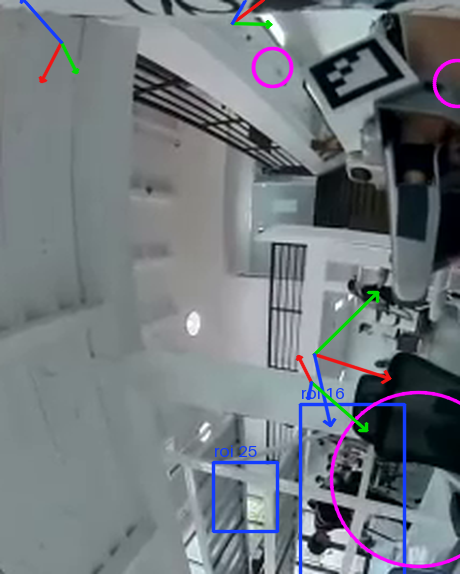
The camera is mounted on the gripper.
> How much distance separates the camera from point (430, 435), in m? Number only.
1.16
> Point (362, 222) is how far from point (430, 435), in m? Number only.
2.69
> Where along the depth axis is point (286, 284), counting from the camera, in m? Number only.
8.10
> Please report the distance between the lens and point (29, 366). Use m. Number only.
1.88
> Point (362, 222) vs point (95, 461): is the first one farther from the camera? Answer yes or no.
Yes
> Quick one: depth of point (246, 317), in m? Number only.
8.35
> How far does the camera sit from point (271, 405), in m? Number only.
1.72
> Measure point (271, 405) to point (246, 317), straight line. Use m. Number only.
6.64
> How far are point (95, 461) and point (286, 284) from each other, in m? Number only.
6.48
